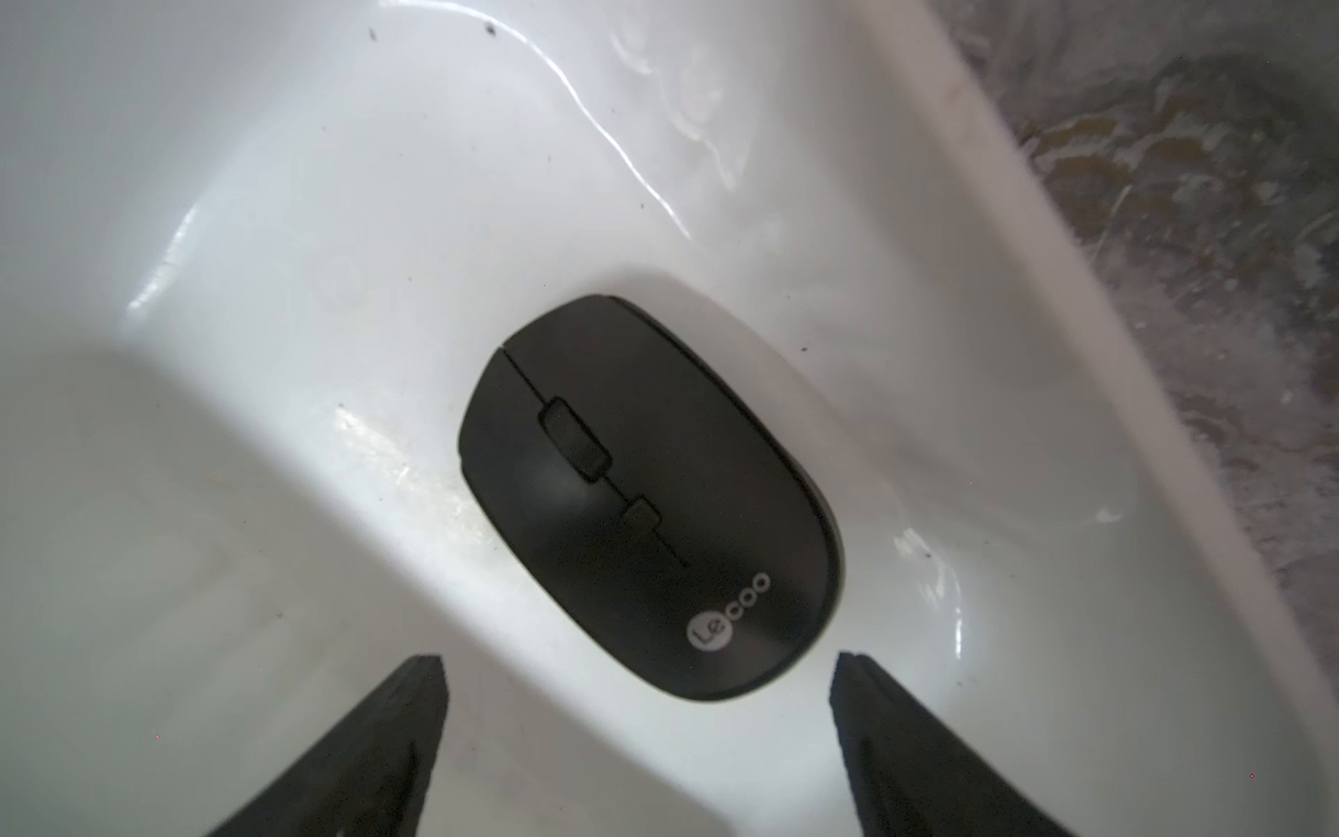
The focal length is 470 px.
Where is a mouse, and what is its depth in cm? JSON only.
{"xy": [639, 489], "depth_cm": 10.1}
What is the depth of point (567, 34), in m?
0.10
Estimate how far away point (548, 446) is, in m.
0.10
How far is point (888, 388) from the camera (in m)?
0.12
